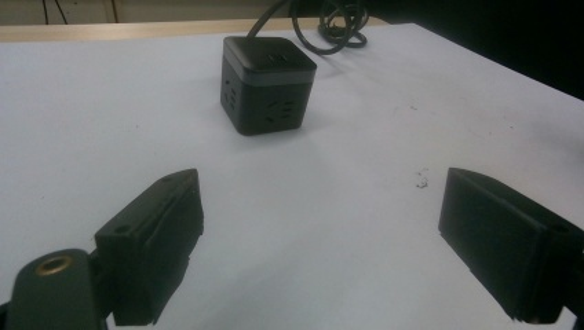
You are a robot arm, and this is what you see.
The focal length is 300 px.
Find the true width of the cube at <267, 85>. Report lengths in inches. 2.9
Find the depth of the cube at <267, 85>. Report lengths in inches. 8.4
